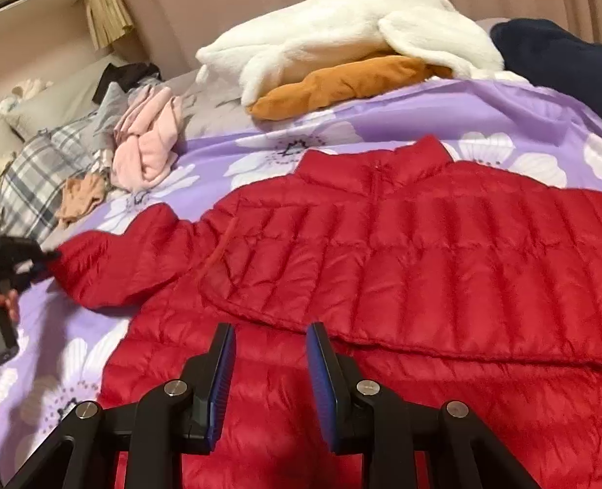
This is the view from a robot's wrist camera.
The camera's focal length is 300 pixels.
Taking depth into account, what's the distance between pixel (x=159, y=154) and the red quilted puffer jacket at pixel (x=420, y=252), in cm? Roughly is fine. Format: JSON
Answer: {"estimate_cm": 56}
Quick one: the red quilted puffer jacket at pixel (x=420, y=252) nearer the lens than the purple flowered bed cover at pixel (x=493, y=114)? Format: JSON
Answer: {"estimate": true}
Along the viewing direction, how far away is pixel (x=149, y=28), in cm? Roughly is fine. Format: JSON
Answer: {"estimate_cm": 111}
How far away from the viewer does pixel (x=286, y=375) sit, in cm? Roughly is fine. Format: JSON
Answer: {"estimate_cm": 18}
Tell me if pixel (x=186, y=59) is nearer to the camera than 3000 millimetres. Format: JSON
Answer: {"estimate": true}
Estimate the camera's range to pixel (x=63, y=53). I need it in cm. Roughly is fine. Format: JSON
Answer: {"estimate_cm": 98}
